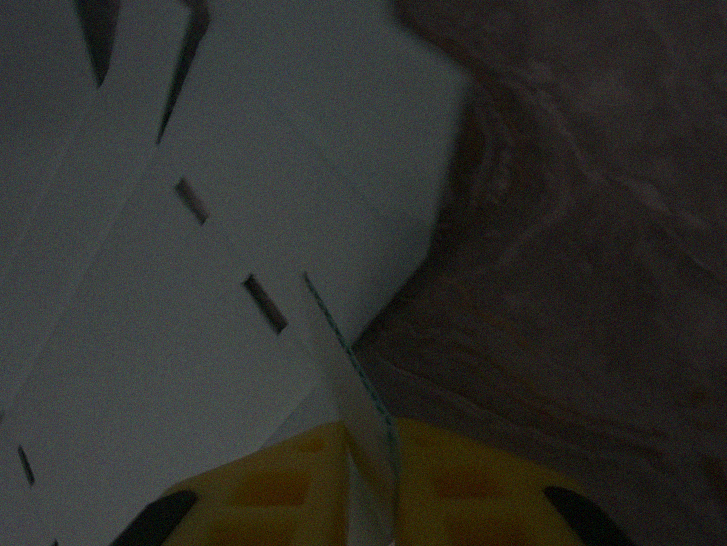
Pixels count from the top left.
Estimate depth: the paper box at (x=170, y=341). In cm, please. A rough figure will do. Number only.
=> 14
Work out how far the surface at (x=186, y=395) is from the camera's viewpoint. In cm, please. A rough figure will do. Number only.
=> 14
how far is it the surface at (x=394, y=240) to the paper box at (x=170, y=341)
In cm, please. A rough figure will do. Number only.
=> 8
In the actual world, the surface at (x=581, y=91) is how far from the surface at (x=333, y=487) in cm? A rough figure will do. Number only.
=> 9
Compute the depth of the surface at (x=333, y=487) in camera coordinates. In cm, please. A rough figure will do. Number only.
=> 7
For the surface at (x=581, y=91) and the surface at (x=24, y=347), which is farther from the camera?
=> surface at (x=24, y=347)
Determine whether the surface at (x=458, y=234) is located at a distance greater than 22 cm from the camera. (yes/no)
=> No
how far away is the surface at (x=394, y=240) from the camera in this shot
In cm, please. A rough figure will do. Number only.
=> 11
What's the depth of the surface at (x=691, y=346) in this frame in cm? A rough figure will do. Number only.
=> 8
